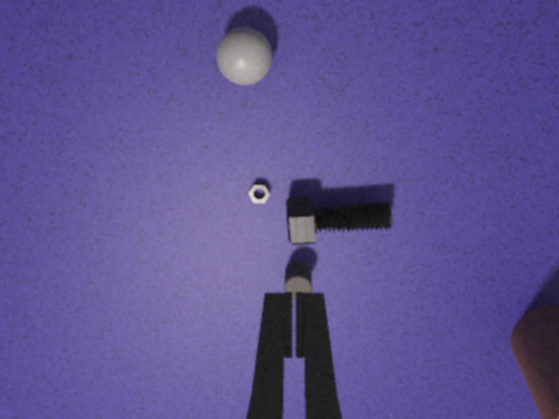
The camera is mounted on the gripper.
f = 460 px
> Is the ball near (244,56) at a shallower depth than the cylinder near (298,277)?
Yes.
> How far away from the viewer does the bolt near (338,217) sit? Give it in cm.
I'd estimate 31.2cm.
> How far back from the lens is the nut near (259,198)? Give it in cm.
The depth is 32.7cm.
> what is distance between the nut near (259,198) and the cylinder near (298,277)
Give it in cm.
About 6.2cm.
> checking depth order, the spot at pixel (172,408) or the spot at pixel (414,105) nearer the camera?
The spot at pixel (414,105) is nearer the lens.
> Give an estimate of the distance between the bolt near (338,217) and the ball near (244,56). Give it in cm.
12.3cm or so.
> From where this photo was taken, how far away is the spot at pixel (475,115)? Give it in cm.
About 30.4cm from the camera.
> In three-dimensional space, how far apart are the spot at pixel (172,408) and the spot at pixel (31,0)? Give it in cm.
It comes to 32.9cm.
